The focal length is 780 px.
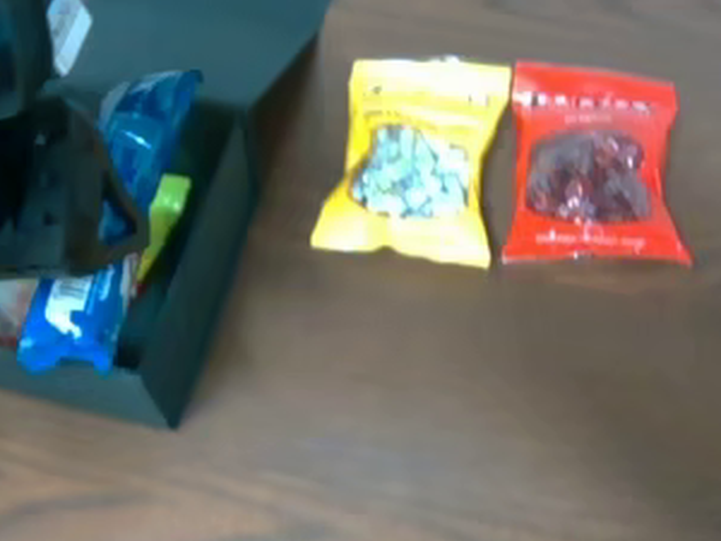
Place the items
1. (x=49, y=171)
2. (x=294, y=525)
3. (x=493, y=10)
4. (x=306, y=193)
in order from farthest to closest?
(x=493, y=10) → (x=306, y=193) → (x=294, y=525) → (x=49, y=171)

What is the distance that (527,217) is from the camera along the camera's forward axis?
50.6 cm

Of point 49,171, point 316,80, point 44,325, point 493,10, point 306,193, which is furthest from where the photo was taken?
point 493,10

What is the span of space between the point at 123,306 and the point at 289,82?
28.6cm

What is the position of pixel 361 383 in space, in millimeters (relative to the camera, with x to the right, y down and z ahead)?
(0, 69, 469)

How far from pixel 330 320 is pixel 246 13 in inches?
11.31

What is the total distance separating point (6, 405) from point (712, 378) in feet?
1.397

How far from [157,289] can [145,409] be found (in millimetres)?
81

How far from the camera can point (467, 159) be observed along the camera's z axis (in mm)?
528

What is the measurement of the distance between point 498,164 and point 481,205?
0.038 meters

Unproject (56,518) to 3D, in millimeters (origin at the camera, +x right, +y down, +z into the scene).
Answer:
(-172, 140, 423)

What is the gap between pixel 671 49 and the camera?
61.8 centimetres

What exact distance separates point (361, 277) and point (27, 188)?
0.250m

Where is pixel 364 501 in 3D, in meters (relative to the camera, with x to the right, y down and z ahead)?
(0.002, 0.130, 0.430)

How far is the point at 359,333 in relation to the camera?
0.487 metres

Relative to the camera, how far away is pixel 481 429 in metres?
0.454

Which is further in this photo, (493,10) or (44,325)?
(493,10)

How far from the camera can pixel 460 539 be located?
16.51 inches

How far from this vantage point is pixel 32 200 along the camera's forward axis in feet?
0.969

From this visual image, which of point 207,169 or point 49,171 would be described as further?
point 207,169

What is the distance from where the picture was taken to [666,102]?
1.863 feet

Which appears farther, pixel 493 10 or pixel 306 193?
pixel 493 10

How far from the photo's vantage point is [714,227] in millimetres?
531
